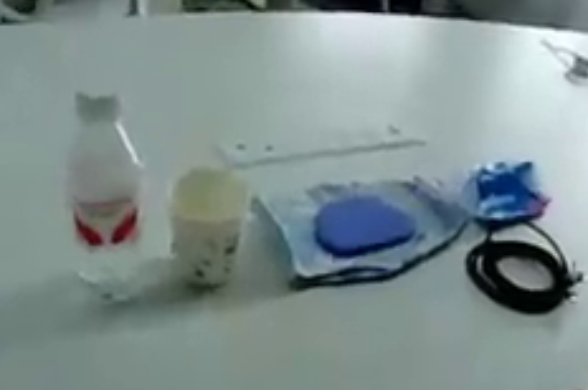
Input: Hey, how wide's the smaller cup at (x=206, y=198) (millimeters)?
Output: 51mm
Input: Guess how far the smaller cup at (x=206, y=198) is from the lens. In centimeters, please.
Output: 44cm
